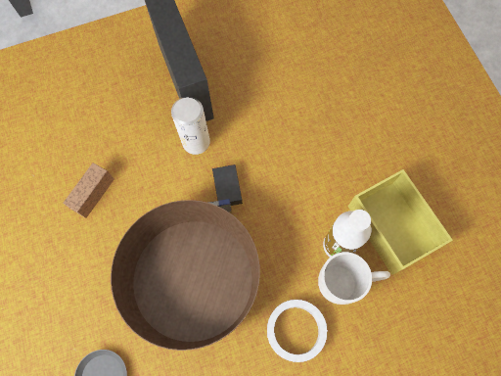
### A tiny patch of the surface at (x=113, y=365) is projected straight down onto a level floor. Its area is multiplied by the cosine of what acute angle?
1 degree

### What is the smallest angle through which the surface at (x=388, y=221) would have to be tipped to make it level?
0 degrees

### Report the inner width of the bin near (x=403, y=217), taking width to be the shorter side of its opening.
9.2 cm

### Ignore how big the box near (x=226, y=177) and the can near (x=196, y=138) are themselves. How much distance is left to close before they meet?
4.5 cm

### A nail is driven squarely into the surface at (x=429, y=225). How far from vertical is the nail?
89 degrees

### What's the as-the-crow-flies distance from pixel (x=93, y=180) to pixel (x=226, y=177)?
23.6 cm

